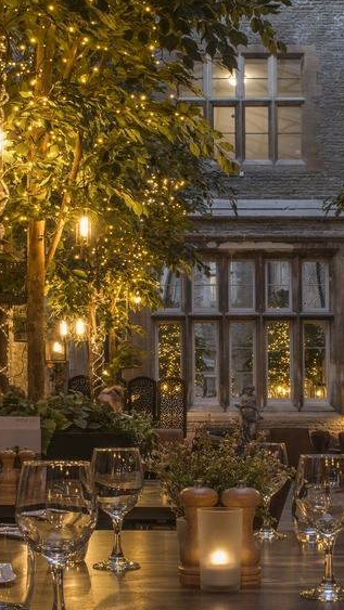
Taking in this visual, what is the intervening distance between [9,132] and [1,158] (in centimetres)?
94

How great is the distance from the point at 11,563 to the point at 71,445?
12.4 ft

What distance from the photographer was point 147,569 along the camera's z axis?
86.8 inches

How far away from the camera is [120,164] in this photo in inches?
247

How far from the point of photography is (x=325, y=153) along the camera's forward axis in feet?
55.9

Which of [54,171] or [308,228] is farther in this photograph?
[308,228]

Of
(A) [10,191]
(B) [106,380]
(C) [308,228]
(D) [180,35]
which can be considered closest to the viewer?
(D) [180,35]

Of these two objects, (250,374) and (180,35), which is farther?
(250,374)

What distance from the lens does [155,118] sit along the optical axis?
6.19 m

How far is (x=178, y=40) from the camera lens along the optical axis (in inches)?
208

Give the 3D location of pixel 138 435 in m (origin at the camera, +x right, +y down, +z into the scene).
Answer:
(-0.18, 0.69, 6.07)

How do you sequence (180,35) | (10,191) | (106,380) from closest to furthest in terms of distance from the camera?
(180,35) → (10,191) → (106,380)

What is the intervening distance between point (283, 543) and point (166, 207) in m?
8.61

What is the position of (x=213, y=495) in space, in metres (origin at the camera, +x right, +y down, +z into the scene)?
(0.07, 0.34, 2.05)

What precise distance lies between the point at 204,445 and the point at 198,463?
2.4 inches

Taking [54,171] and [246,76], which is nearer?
[54,171]

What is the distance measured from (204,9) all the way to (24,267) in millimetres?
1875

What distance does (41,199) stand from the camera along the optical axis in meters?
6.22

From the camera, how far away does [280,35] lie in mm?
17265

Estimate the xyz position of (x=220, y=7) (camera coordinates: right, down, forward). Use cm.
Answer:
(23, -140, 537)

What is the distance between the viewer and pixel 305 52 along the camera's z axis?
1716 cm

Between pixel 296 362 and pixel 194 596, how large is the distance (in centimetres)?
1505

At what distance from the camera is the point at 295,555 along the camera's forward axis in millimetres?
2432
